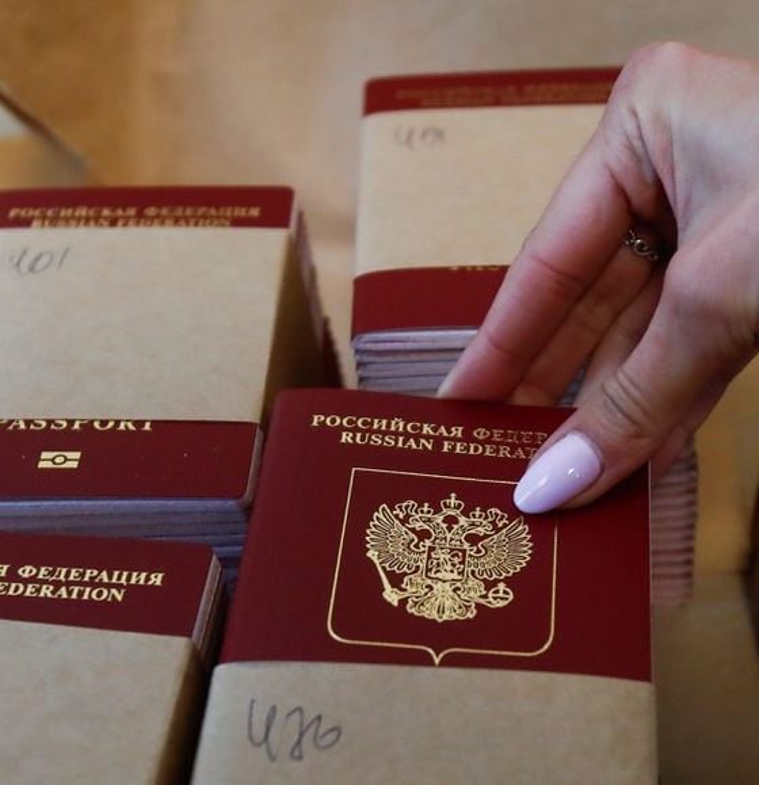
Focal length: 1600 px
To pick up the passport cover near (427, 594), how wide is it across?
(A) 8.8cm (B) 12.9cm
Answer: A
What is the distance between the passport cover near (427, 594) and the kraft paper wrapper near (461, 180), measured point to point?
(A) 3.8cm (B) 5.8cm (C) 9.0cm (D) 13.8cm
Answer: D
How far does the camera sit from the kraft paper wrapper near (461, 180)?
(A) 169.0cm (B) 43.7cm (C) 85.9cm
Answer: B
